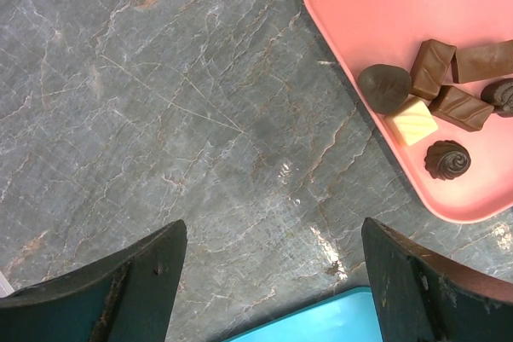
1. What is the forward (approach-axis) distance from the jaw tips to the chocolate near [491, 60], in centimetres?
11.3
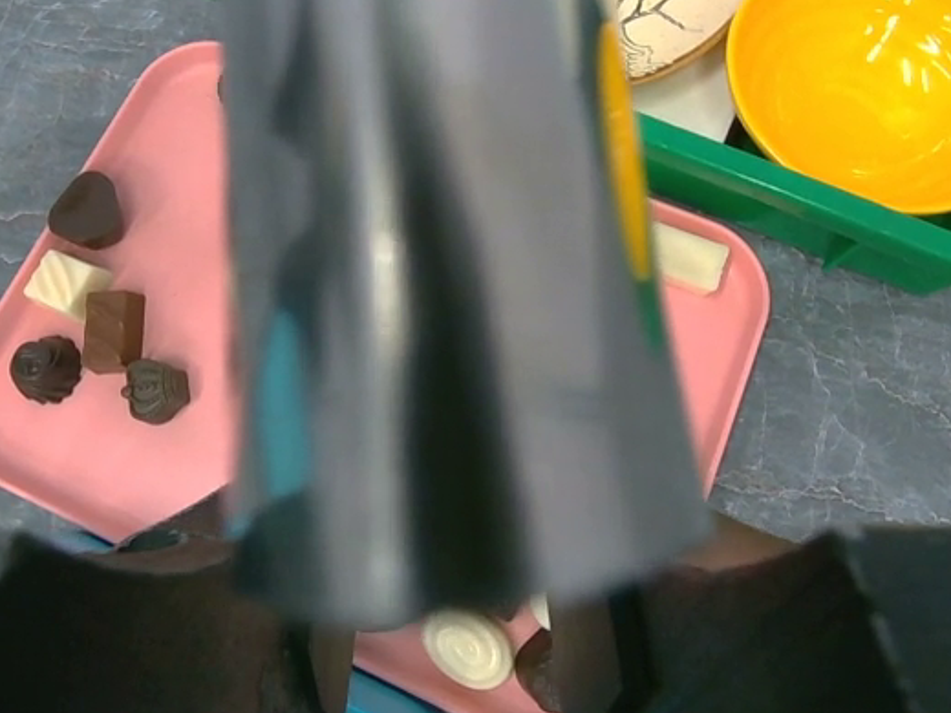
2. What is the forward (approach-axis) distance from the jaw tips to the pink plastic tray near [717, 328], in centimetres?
10.7
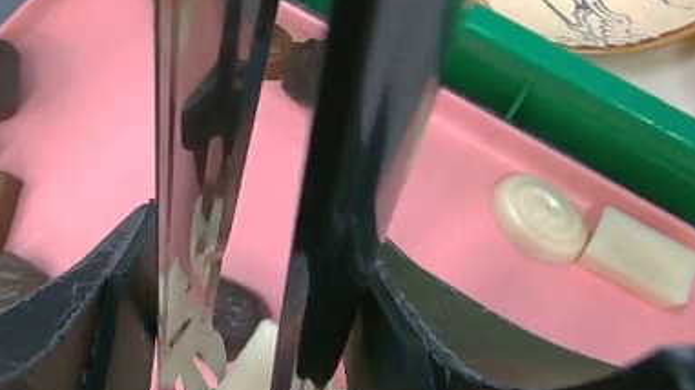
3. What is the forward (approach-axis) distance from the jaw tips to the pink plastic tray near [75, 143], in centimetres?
10.6
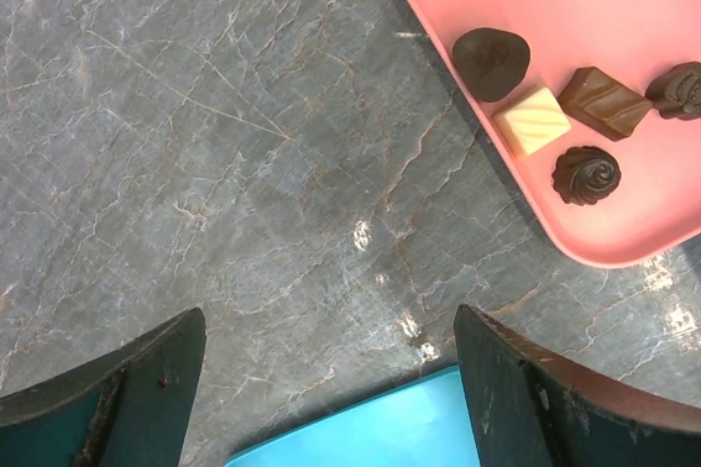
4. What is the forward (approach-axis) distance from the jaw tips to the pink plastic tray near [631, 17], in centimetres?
14.4
